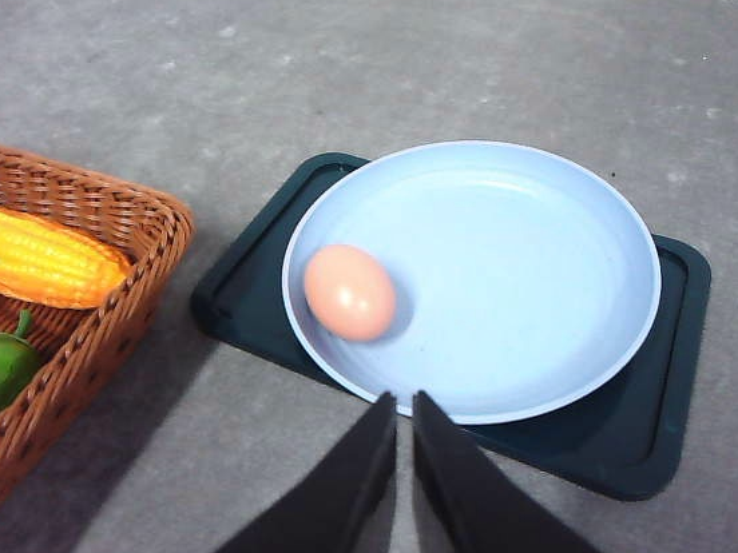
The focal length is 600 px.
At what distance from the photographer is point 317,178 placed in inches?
16.33

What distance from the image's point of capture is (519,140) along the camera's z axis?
43.3 cm

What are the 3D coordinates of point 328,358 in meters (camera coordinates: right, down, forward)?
(-0.020, 0.040, 0.298)

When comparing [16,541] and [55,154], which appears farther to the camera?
[55,154]

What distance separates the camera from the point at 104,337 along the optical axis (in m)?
0.279

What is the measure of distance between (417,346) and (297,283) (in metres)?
0.073

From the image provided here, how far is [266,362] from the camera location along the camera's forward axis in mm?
329

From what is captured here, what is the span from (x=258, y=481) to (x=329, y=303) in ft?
0.291

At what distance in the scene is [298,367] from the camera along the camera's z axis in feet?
1.045

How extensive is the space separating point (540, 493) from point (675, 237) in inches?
7.40

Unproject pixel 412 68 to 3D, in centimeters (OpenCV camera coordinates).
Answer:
(3.7, -17.5, 50.5)

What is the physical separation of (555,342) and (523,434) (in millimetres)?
53

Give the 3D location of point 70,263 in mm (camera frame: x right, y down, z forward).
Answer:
(-152, -7, 320)

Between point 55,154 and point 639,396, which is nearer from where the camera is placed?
point 639,396

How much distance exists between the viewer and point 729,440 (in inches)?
10.94

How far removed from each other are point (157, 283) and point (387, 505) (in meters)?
0.229

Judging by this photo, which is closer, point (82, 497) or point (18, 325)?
point (82, 497)

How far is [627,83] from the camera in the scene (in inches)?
18.44

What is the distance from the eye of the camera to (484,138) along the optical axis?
1.434 ft

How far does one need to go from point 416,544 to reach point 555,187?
217mm

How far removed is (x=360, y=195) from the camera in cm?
37.4

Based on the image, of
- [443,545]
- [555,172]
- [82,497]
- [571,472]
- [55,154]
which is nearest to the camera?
[443,545]

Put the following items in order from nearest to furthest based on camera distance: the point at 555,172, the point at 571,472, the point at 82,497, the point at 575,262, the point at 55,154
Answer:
the point at 571,472 → the point at 82,497 → the point at 575,262 → the point at 555,172 → the point at 55,154
